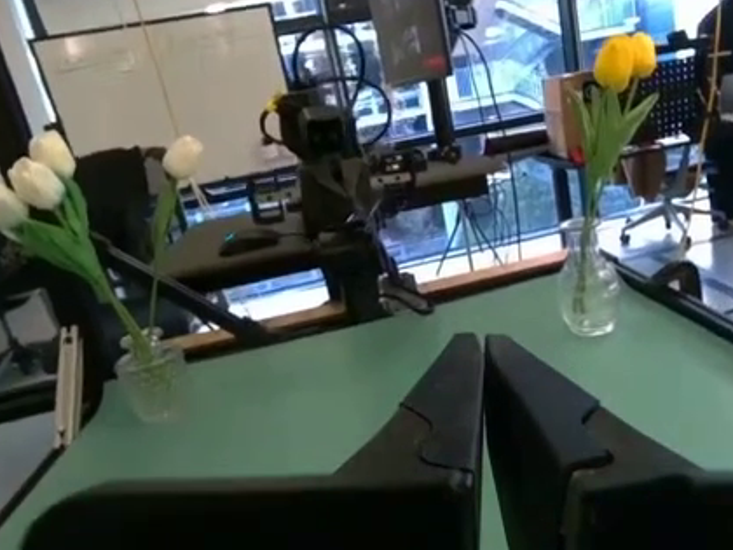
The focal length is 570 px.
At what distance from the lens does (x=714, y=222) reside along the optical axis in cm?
327.4

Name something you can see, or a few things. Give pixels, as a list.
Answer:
- clear vase (150, 376)

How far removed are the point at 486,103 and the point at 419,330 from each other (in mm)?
3061

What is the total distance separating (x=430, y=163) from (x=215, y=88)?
2201 mm

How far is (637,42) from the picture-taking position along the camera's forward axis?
529 millimetres

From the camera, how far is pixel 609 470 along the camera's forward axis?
57 mm

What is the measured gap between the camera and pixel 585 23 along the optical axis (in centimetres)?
342.3

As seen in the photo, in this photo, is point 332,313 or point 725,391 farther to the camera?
point 332,313

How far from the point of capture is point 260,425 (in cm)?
62.7

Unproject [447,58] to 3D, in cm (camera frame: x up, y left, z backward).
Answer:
(42.3, -16.1, -108.9)

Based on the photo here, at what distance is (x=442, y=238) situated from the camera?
10.618 ft

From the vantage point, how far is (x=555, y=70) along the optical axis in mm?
3492

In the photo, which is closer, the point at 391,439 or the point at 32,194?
the point at 391,439

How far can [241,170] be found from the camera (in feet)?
10.68

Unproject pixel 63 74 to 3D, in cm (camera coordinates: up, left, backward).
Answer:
(102.5, 152.4, -306.8)

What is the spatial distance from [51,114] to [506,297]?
312.2 centimetres

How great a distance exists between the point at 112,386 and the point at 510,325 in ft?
1.75
